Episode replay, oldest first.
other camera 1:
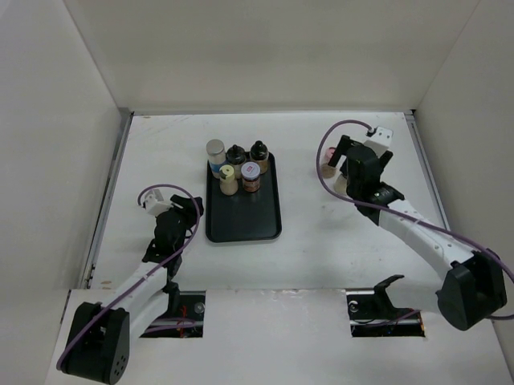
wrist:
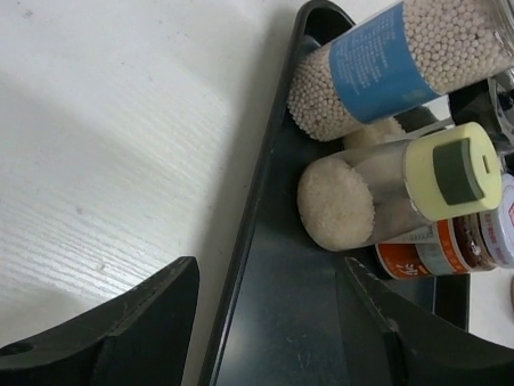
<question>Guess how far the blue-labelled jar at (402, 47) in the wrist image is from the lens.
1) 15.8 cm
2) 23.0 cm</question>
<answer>2</answer>
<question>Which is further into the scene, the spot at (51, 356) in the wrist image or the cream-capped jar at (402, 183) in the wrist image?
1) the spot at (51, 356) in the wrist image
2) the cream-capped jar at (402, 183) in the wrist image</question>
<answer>2</answer>
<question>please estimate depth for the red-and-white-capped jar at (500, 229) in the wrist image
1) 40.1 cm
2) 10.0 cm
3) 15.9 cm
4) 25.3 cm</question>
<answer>4</answer>
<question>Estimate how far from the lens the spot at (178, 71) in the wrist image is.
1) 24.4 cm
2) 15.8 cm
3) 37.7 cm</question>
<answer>1</answer>
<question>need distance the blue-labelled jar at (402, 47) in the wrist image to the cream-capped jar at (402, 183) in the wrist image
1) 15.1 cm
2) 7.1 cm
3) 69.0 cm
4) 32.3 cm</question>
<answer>2</answer>
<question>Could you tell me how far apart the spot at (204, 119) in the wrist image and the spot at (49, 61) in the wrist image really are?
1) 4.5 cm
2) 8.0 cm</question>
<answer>2</answer>
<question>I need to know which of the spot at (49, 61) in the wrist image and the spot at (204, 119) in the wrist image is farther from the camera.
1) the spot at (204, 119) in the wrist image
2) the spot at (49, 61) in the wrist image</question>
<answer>1</answer>
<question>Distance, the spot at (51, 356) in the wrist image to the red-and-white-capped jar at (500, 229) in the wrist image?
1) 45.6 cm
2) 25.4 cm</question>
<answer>2</answer>
